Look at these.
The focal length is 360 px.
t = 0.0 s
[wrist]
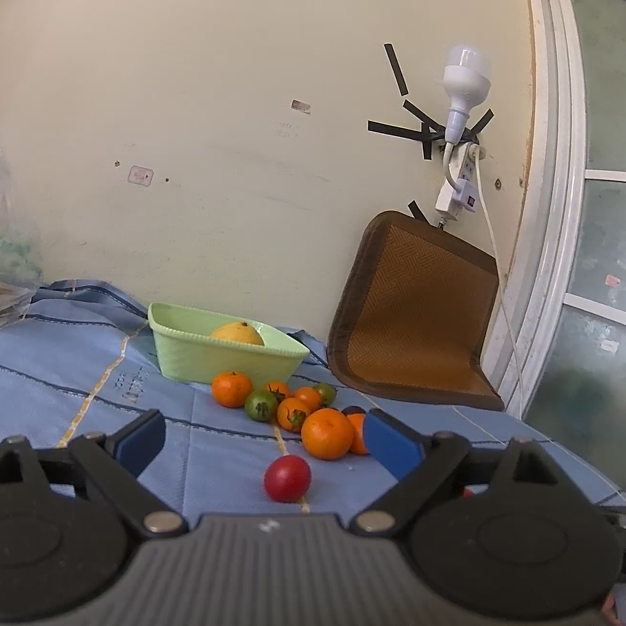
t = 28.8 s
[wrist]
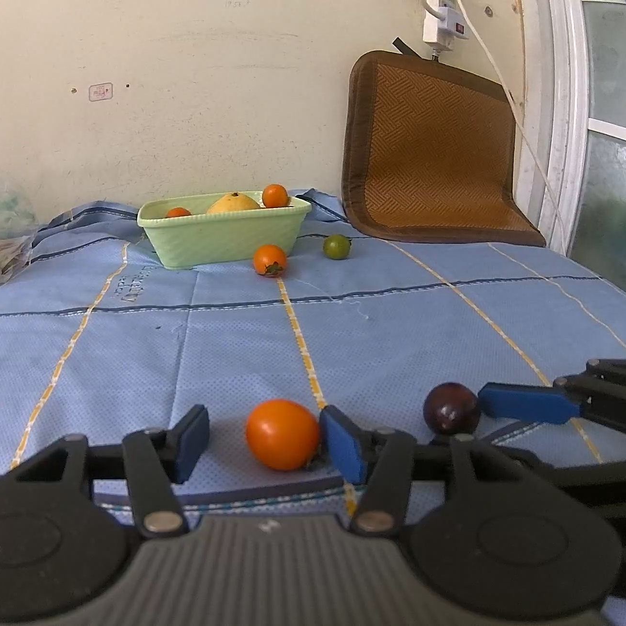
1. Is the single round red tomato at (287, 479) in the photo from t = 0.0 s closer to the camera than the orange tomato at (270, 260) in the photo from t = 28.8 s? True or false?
True
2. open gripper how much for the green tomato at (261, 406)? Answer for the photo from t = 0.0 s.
Approximately 2.7 cm
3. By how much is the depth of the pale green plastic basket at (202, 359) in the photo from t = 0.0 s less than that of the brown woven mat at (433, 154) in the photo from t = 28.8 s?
13.9 cm
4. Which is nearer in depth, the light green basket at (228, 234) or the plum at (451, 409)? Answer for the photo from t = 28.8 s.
The plum
